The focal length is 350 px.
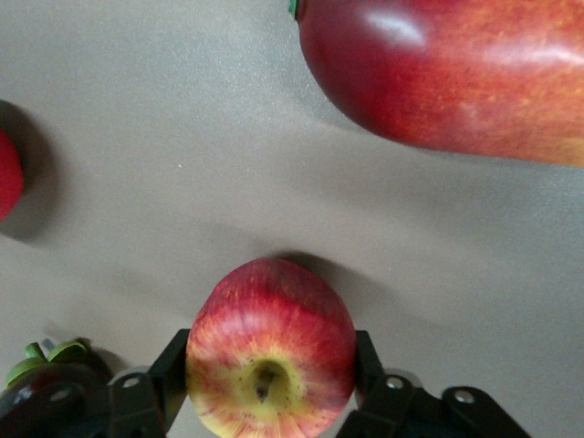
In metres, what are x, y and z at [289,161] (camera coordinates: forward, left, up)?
(0.165, 0.002, 0.028)

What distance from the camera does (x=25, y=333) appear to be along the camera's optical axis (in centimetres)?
23.2

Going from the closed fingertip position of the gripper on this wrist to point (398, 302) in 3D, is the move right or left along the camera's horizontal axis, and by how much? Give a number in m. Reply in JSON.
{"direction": "right", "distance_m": 0.061}

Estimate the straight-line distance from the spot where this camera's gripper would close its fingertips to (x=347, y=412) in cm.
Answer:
6.6

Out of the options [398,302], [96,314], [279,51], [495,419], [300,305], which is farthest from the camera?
[96,314]

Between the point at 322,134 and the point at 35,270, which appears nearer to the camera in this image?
the point at 322,134

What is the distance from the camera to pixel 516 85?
0.096m

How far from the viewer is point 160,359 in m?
0.128

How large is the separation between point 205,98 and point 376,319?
13.6cm

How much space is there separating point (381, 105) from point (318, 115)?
0.051m

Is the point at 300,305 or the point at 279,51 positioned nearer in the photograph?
the point at 300,305

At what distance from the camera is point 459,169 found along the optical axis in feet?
0.495

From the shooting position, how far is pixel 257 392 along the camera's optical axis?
12.8cm

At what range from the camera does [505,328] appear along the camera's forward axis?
0.542ft

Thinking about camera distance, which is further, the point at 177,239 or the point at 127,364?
the point at 127,364

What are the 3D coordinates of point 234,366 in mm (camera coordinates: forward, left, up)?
(125, 22, -51)

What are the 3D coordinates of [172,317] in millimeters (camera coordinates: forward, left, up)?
(204, 70, -54)

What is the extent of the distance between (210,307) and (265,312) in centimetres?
2.2

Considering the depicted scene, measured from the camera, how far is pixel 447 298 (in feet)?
0.548

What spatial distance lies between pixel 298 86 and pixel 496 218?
0.341ft

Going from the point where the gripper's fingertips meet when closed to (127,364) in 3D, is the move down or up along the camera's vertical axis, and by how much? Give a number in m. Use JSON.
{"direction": "down", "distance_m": 0.027}

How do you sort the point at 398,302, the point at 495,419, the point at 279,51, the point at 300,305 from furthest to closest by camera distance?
1. the point at 398,302
2. the point at 279,51
3. the point at 300,305
4. the point at 495,419

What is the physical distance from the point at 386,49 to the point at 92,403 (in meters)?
0.138

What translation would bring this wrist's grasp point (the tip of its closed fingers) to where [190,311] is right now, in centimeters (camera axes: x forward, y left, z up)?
(3.6, 4.9, 1.2)

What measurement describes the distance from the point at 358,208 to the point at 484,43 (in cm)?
8.5

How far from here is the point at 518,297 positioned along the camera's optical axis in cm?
16.0

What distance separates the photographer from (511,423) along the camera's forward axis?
9.2cm
